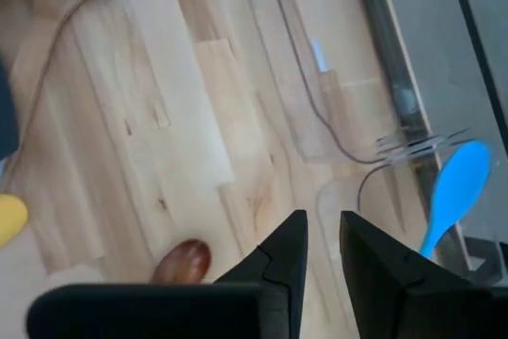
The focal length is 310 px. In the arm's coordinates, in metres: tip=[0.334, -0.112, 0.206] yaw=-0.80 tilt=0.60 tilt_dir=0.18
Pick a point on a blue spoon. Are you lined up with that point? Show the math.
Blue spoon: pixel (463, 174)
Going straight down, the gripper lands at: (231, 214)
Gap right in the image ≈ 0.209 m
Gap up in the image ≈ 0.039 m
Image right, in the arm's axes = (cos(yaw), sin(yaw)) = (cos(-0.80), sin(-0.80)) = (0.697, -0.717)
Image up, in the arm's axes = (-sin(yaw), cos(yaw)) = (0.717, 0.697)
Move = gap right * image right + gap up * image up = 0.209 * (0.697, -0.717) + 0.039 * (0.717, 0.697) = (0.174, -0.123) m
New position = tip + move = (0.334, -0.112) + (0.174, -0.123) = (0.508, -0.235) m
Length of the move = sqrt(0.174^2 + (-0.123)^2) = 0.213 m
Lined up (within 0.02 m)? 0.213 >= 0.02, so no
